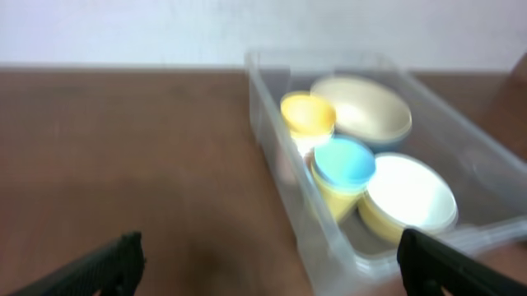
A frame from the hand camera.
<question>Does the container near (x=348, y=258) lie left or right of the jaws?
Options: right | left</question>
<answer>right</answer>
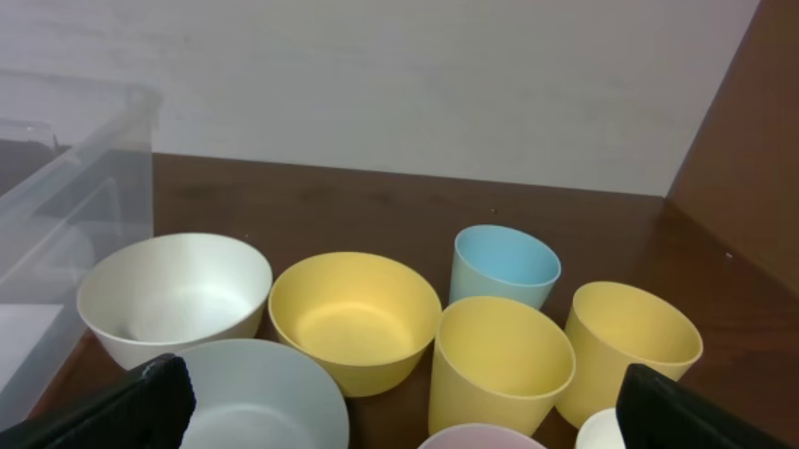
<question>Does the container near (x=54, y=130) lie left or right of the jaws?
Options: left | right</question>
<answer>left</answer>
